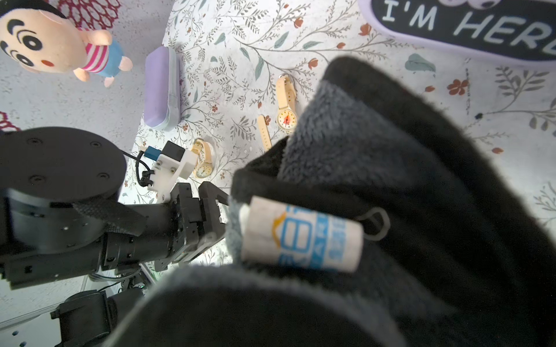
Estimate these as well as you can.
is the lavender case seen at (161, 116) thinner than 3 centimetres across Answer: no
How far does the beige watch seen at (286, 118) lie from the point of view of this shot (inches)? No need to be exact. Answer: It's 11 inches away.
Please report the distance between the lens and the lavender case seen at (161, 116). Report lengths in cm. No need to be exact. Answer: Roughly 40 centimetres.
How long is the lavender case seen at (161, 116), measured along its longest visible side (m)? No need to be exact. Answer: close to 0.18 metres
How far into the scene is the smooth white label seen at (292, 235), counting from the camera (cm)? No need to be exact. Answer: Close to 6 centimetres.
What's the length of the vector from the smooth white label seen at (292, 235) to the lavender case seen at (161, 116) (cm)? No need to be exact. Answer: Estimated: 43 centimetres.
